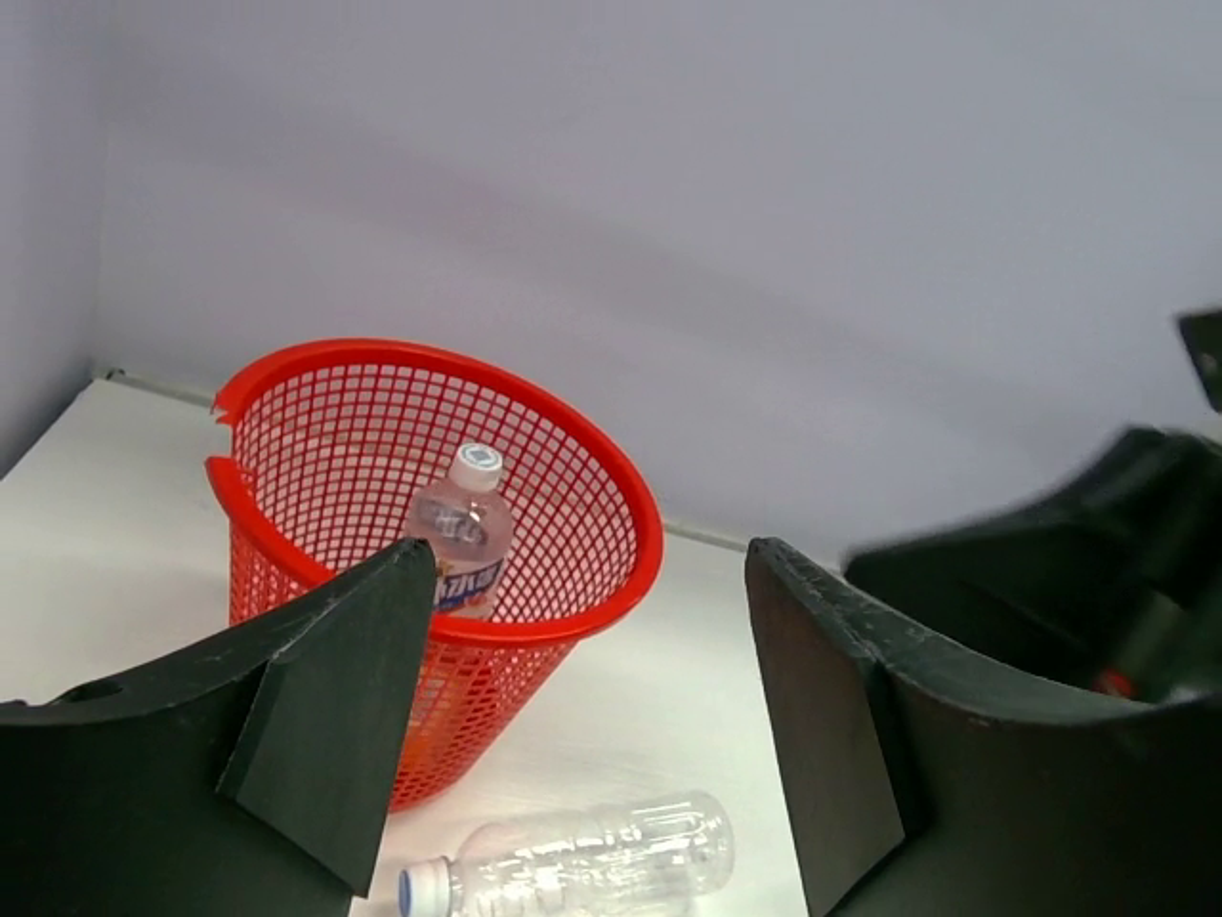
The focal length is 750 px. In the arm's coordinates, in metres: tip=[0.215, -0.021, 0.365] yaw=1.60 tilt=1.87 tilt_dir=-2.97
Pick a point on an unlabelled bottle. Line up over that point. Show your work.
Unlabelled bottle: pixel (573, 864)
Going straight down, the gripper lands: below the picture
Error right in the picture ≈ 0.128 m
Error up in the picture ≈ 0.153 m
Picture right, in the arm's axes = (cos(yaw), sin(yaw)) = (cos(1.60), sin(1.60)) = (-0.029, 1.000)
Picture up, in the arm's axes = (-sin(yaw), cos(yaw)) = (-1.000, -0.029)
Move = error right × picture right + error up × picture up = 0.128 × (-0.029, 1.000) + 0.153 × (-1.000, -0.029) = (-0.157, 0.124) m
New position = tip + move = (0.215, -0.021) + (-0.157, 0.124) = (0.058, 0.103) m
Length of the move = √((-0.157)² + 0.124²) = 0.200 m
Lined up before moving (within 0.02 m)? 0.200 ≥ 0.02, so no
